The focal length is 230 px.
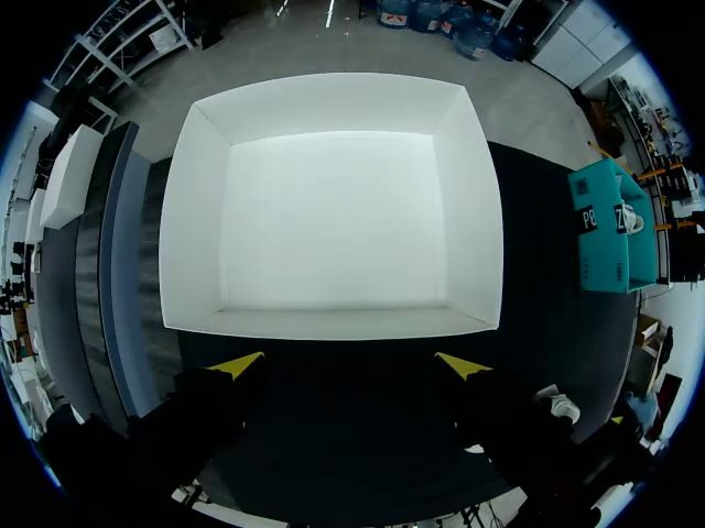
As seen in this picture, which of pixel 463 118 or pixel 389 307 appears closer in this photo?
pixel 463 118

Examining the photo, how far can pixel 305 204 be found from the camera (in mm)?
347

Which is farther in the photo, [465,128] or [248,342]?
[248,342]

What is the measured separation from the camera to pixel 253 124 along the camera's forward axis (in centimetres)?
30.2

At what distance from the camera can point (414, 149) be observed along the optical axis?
0.348m

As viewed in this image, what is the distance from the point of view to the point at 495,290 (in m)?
0.212

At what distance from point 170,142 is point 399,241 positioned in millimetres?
490

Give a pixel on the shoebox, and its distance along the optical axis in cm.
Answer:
(331, 219), 34.7 cm

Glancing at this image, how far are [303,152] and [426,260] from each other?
267 mm

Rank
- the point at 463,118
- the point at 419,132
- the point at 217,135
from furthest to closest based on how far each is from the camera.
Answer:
the point at 419,132
the point at 217,135
the point at 463,118

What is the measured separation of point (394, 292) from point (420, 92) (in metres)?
0.297

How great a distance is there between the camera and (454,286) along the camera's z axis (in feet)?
1.062

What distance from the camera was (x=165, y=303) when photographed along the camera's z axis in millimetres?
205

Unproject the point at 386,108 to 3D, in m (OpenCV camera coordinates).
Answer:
(0.053, -0.241, 0.284)

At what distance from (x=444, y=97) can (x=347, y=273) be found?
0.301 metres

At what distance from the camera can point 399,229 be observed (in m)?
0.348

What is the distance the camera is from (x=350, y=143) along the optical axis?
0.347 metres

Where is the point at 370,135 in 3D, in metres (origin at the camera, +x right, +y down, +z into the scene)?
(0.034, -0.227, 0.347)
